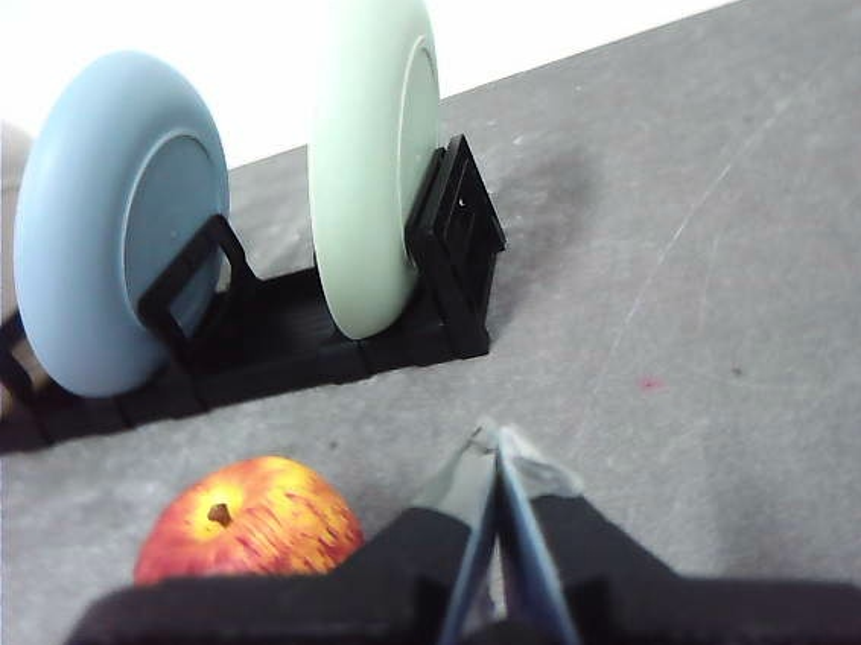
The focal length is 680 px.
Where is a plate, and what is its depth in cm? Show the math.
Location: (127, 165)
Endpoints: (48, 372), (175, 72)
Size in pixels = sqrt((175 - 48)^2 + (372 - 72)^2) = 326 px
Actual size: about 17.9 cm
Depth = focal length * actual size / size in pixels = 680 * 17.9 / 326 = 37.3 cm
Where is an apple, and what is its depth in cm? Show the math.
Location: (262, 517)
Endpoints: (155, 523), (351, 510)
Size in pixels = sqrt((351 - 155)^2 + (523 - 510)^2) = 196 px
Actual size: about 6.8 cm
Depth = focal length * actual size / size in pixels = 680 * 6.8 / 196 = 23.6 cm
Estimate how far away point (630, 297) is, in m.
0.359
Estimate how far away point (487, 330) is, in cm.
37.4
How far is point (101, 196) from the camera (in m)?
0.329
